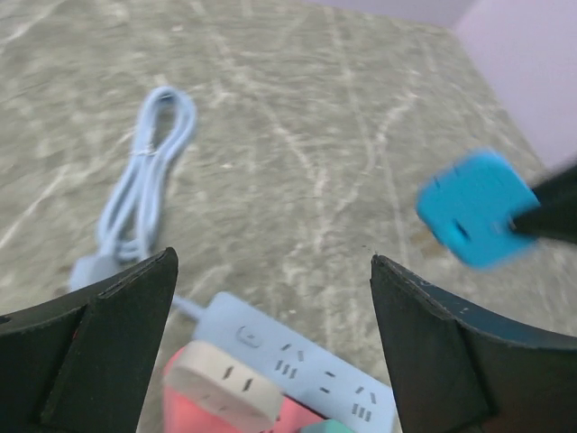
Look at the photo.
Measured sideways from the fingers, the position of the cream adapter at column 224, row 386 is 3 cm left.
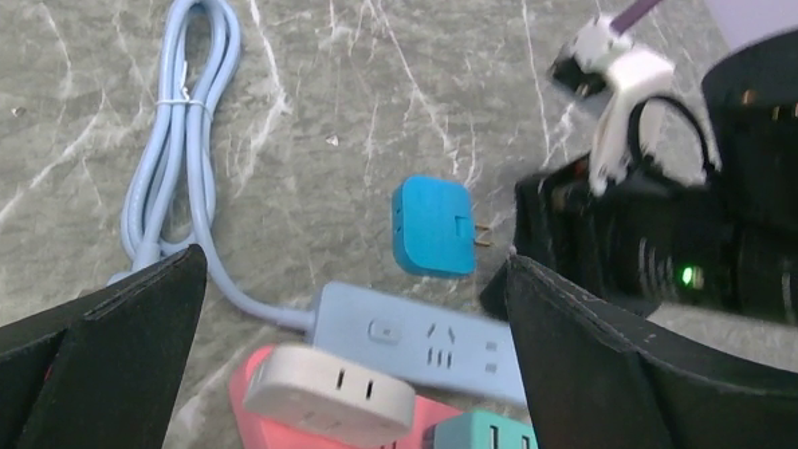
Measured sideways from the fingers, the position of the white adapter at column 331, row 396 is 1 cm left.
